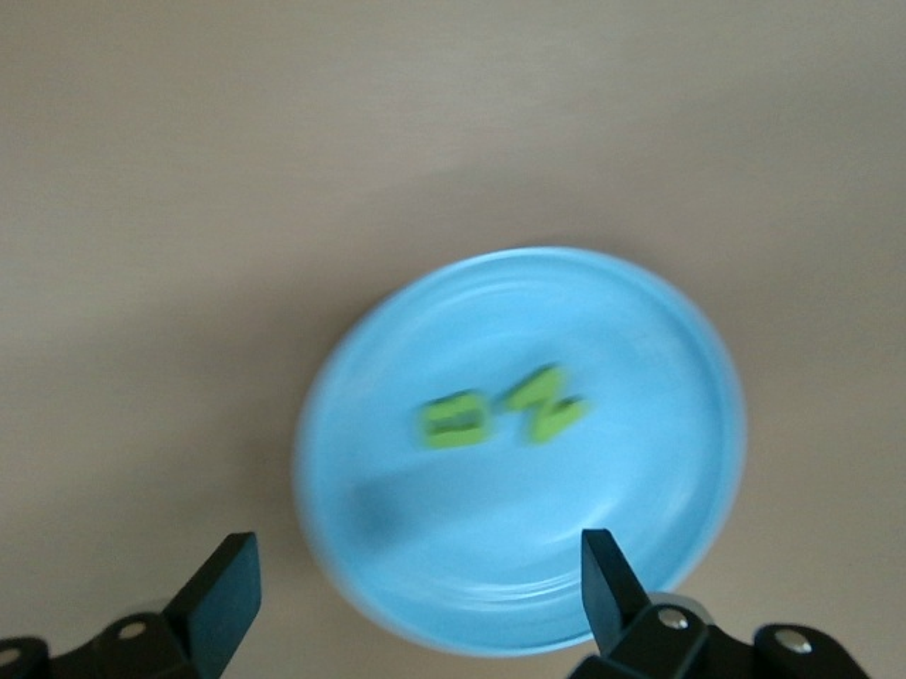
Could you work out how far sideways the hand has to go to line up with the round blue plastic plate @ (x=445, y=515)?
right 6 millimeters
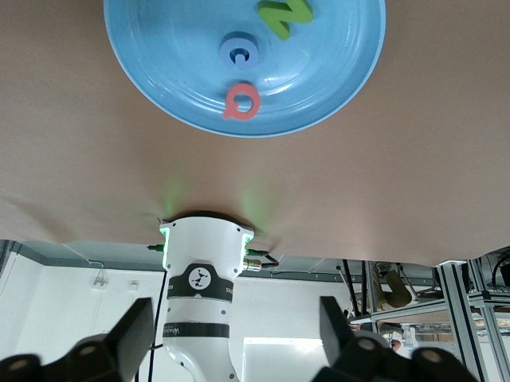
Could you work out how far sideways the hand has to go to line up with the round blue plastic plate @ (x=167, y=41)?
left 58 millimeters
